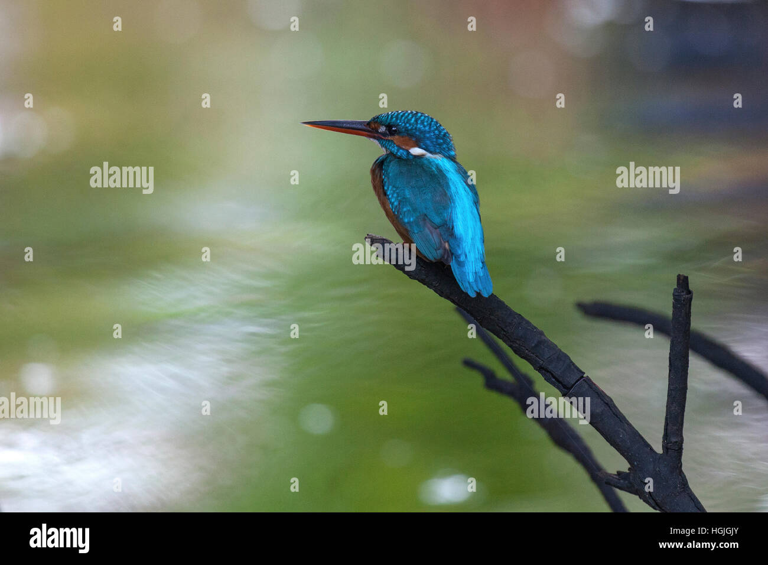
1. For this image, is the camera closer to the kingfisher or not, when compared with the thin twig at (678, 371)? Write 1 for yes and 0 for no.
0
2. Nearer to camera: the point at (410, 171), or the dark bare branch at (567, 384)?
the dark bare branch at (567, 384)
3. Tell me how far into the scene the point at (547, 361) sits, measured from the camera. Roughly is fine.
46 centimeters
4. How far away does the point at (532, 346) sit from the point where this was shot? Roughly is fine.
46 centimeters
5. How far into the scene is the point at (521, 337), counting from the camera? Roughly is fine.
46 centimeters
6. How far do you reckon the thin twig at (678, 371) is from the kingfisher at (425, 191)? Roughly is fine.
16 centimeters
